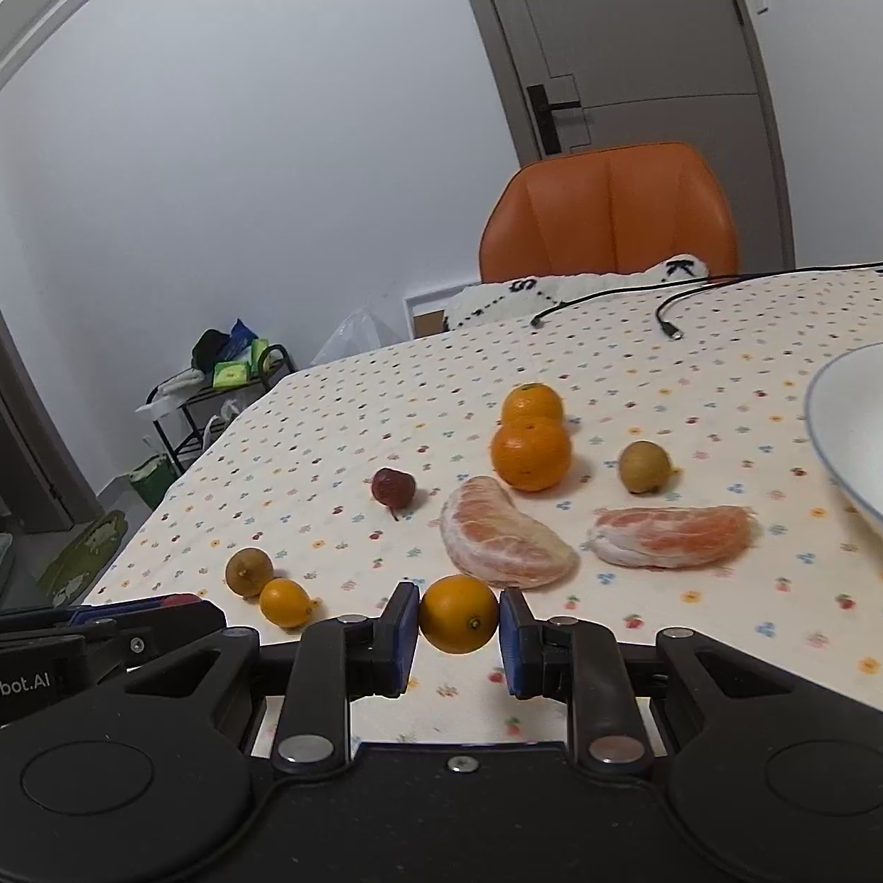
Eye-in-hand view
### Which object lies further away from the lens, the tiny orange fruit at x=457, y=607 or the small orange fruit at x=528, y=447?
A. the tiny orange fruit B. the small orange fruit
B

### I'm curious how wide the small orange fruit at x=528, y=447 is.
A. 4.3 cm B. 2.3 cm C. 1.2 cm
A

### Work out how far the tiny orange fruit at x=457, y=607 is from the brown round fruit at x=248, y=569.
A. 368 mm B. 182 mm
B

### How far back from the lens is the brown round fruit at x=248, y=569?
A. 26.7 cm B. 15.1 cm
A

